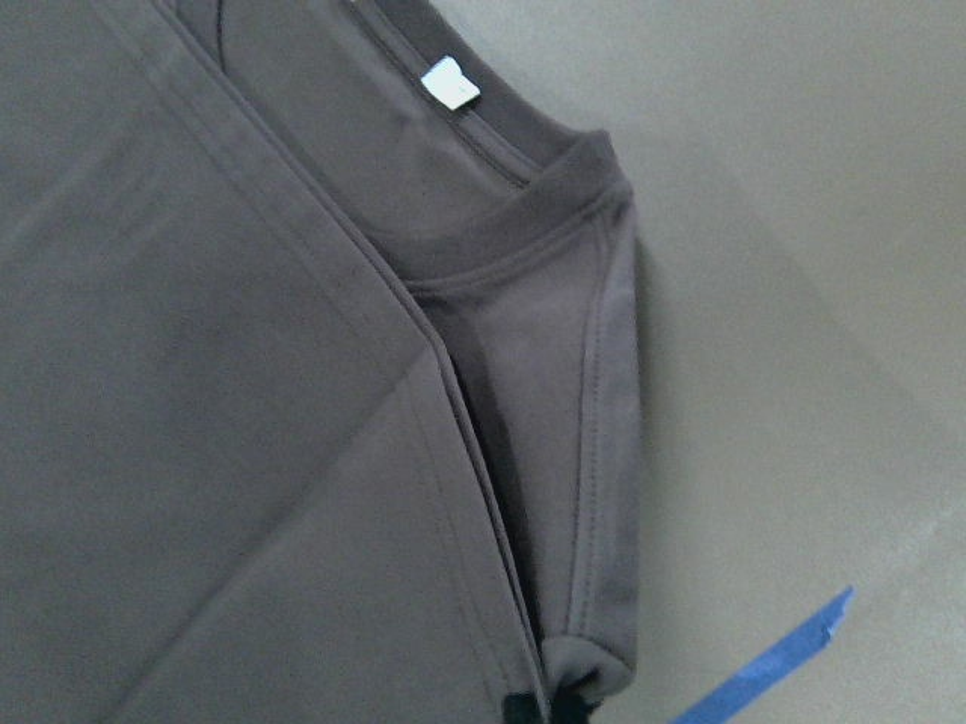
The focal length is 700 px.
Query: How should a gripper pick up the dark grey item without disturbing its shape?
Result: Support it from underneath, keeping it flat
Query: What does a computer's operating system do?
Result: It manages the computer's hardware and lets other programs run.
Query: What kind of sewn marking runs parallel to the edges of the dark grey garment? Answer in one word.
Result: Stitching
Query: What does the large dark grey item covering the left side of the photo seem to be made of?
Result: Soft fabric
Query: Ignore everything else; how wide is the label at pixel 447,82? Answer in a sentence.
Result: My estimate is 1.3 centimetres.
